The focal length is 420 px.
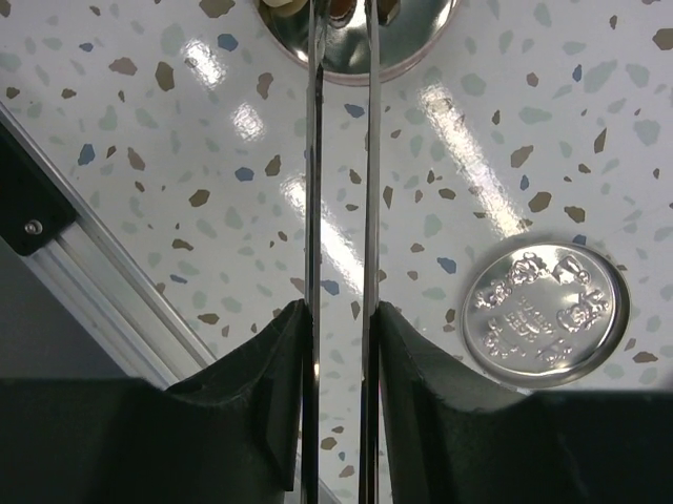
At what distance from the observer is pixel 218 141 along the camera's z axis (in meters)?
0.336

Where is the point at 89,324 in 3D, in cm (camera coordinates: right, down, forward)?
(-24.8, 6.5, 39.9)

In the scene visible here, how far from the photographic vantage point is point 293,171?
1.112ft

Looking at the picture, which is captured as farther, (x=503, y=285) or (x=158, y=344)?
(x=158, y=344)

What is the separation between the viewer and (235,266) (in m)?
0.370

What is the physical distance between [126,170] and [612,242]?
410 millimetres

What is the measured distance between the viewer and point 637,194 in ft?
1.054

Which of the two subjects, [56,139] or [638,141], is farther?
[56,139]

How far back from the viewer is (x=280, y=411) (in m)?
0.091

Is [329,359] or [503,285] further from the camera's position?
[329,359]

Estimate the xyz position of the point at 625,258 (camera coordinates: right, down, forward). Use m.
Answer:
(0.231, 0.000, 0.338)

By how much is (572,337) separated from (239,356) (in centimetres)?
35.4

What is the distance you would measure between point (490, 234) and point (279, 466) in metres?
0.293

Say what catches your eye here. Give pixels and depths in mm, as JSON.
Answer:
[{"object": "lid", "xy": [542, 315], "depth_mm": 359}]

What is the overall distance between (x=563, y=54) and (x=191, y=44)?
27.6 cm

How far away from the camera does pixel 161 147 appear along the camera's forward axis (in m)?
0.342

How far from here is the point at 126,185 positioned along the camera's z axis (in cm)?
35.5

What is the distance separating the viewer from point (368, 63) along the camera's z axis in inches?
12.04
